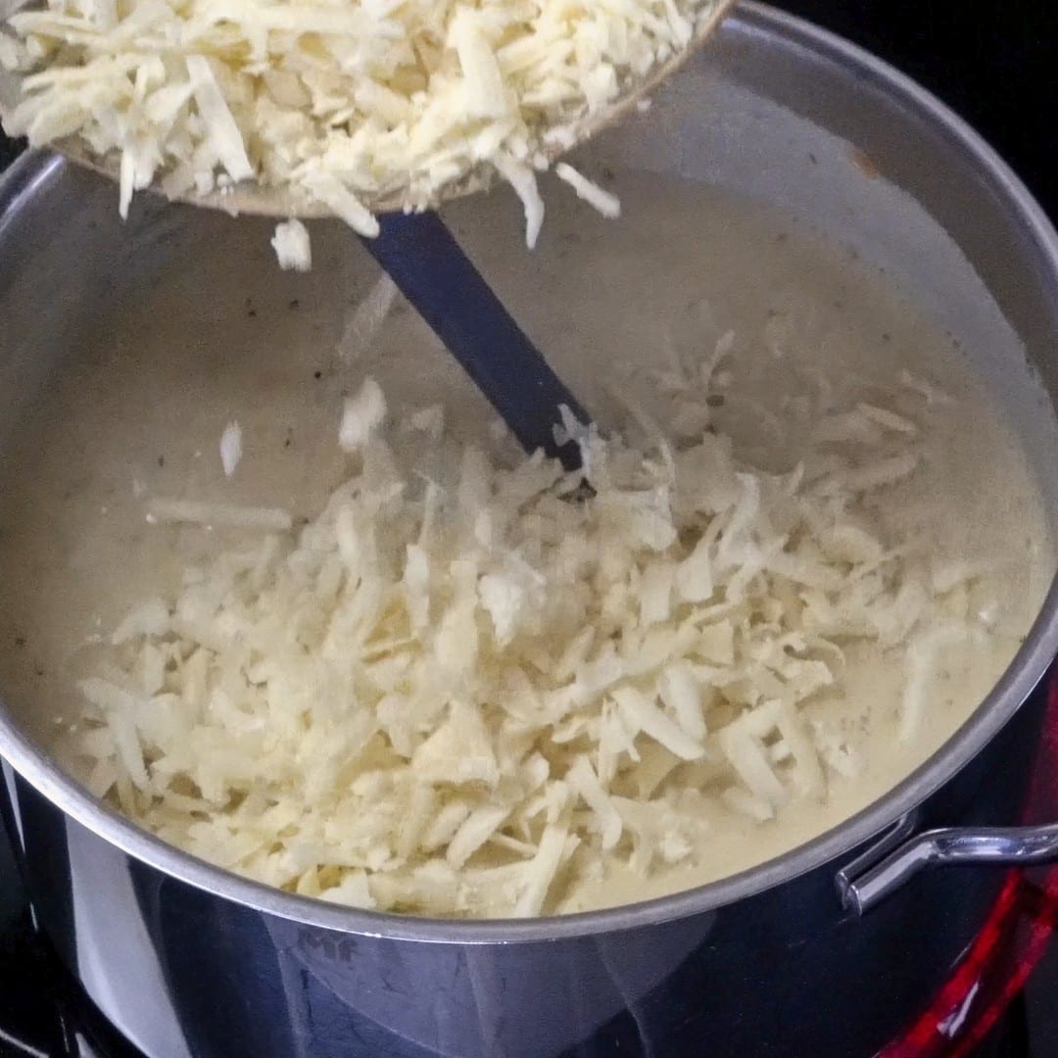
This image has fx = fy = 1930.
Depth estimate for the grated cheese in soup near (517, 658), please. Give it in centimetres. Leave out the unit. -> 36.2
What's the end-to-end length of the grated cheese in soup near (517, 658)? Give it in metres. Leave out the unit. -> 0.165
